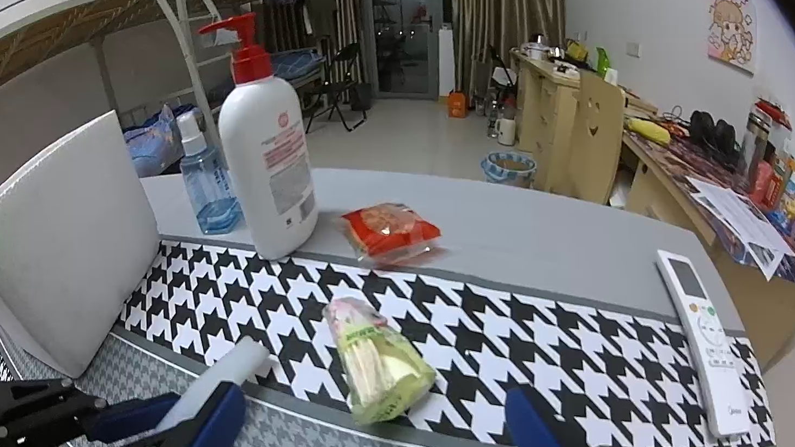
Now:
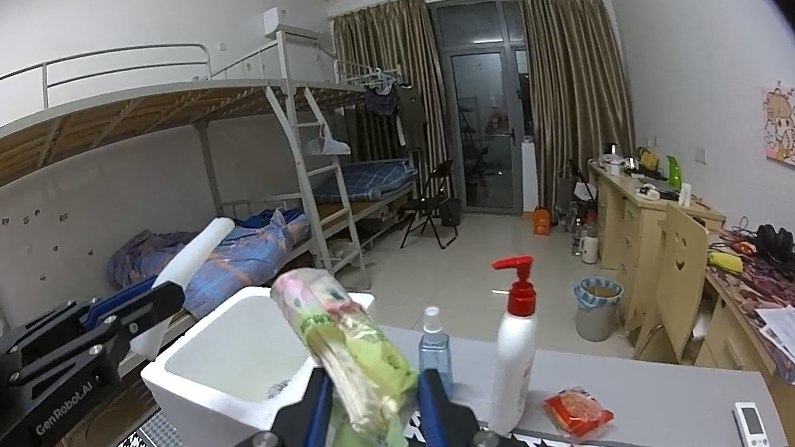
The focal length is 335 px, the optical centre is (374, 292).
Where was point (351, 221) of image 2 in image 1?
hidden
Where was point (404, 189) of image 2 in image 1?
[311, 76]
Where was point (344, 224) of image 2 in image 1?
hidden
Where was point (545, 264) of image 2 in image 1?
[458, 145]
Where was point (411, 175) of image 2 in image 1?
[319, 63]
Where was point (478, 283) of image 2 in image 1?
[383, 159]
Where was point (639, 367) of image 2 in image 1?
[504, 191]
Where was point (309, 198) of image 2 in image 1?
[198, 87]
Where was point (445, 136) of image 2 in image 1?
[356, 23]
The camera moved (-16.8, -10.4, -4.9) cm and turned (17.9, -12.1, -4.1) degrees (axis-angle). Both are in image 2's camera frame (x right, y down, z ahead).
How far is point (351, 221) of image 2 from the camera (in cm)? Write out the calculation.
In image 1: hidden, so can't triangulate
Estimated depth ≈ 223.0 cm
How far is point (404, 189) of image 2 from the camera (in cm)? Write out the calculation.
In image 1: (311, 76)
Lens distortion: too large to triangulate
Estimated depth ≈ 339.4 cm
